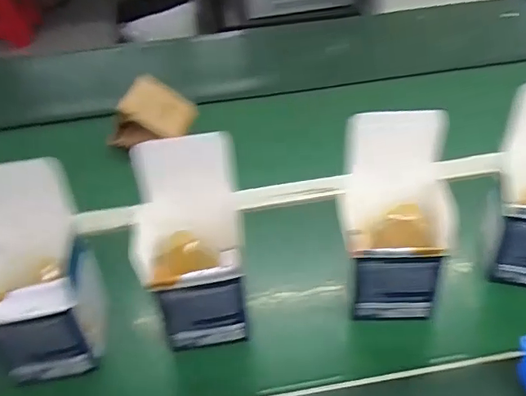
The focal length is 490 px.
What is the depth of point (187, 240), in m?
0.392
